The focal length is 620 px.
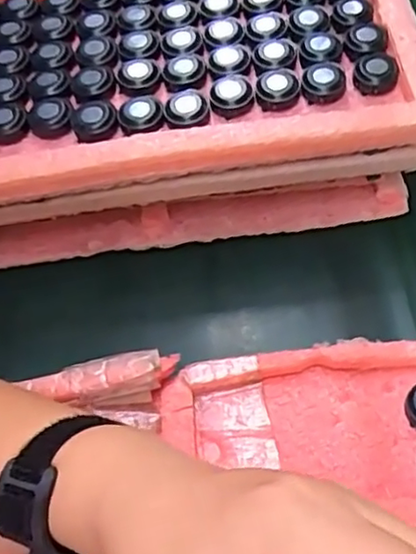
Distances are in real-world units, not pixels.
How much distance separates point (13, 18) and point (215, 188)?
0.711ft

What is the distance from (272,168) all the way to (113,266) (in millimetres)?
150

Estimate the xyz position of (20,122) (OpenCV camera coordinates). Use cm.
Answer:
(-12.4, -10.3, 42.6)

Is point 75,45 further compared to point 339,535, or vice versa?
point 75,45

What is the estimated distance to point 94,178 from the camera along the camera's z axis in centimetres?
39.8

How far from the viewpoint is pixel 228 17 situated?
45.6 centimetres

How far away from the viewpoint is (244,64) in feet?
1.41

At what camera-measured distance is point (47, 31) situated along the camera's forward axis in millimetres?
474

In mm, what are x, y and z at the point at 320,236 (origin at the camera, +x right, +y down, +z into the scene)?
(86, -30, 465)

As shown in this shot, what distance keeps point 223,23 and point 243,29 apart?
15 millimetres

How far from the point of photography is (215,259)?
0.47 meters

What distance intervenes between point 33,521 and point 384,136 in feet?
0.97

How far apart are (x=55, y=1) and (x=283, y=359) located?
334mm

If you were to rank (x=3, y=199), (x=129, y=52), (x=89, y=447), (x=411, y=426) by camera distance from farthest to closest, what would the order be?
(x=129, y=52) → (x=3, y=199) → (x=411, y=426) → (x=89, y=447)

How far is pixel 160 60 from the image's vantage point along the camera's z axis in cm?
44.1

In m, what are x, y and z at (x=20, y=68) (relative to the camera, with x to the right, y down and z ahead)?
(-0.133, -0.150, 0.457)

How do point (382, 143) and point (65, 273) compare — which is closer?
point (382, 143)

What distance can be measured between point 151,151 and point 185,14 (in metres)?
0.14

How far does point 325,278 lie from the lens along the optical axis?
0.45m

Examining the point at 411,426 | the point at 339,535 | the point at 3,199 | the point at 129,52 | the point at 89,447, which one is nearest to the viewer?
the point at 339,535

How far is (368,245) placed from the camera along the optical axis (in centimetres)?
45.7

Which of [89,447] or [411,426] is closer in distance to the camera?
[89,447]

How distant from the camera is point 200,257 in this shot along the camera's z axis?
18.48 inches
